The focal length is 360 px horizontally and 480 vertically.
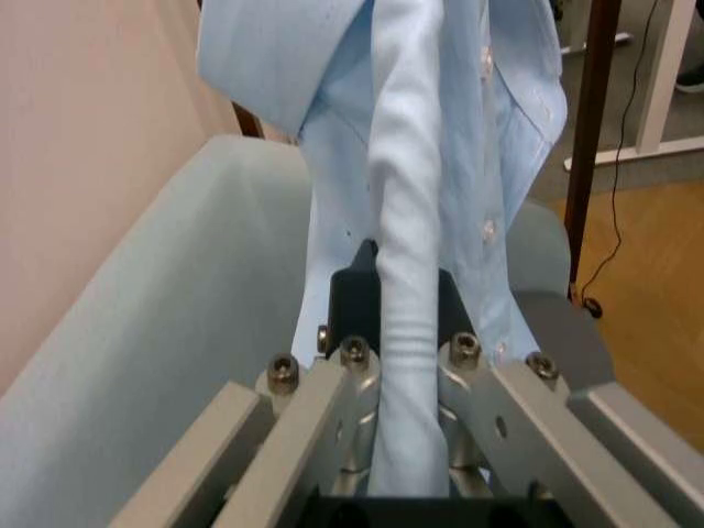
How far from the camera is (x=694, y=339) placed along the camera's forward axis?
971 millimetres

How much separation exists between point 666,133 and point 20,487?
202.7 centimetres

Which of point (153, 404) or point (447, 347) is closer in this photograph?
point (447, 347)

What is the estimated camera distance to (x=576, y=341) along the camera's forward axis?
65.0 centimetres

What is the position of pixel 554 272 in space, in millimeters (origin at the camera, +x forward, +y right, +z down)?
(687, 403, 9)

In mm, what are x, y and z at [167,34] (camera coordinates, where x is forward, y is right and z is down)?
(726, -372, -358)

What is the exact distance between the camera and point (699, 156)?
134.5 centimetres

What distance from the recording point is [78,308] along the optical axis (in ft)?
1.535

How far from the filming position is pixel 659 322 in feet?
3.353

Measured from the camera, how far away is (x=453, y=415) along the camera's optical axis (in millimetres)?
97

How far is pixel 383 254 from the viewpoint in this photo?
0.349ft

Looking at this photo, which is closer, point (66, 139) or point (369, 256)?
point (369, 256)

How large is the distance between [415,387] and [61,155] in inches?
24.66

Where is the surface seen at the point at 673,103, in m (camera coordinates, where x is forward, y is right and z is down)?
(1.508, 1.398, -0.522)

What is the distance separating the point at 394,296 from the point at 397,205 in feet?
0.066

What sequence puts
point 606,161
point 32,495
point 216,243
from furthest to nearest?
point 606,161 → point 216,243 → point 32,495

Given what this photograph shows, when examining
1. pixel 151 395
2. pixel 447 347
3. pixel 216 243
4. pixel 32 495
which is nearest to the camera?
pixel 447 347

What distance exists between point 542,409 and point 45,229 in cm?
62.6

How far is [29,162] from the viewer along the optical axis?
478 mm

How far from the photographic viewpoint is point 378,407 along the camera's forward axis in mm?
99

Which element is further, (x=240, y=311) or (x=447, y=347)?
(x=240, y=311)

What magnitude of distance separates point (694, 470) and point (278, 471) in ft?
0.237

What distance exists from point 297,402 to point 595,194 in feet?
5.377
